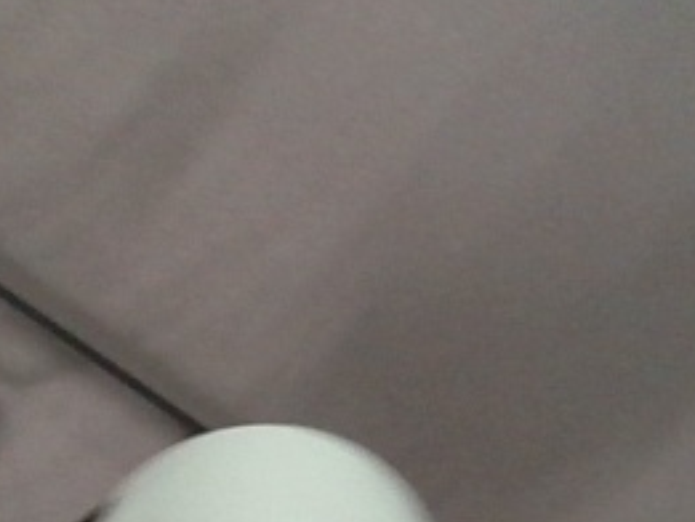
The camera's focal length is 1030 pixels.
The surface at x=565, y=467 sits 29.8cm from the camera.
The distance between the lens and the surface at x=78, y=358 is 28.3cm.
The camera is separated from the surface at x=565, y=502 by 29.8cm.
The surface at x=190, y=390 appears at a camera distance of 28.6cm.
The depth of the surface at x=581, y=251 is 29.5cm.
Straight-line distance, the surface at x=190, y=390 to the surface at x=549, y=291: 10.4cm.
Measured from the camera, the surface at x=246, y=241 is 28.6cm away.
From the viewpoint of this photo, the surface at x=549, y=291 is 29.4cm away.
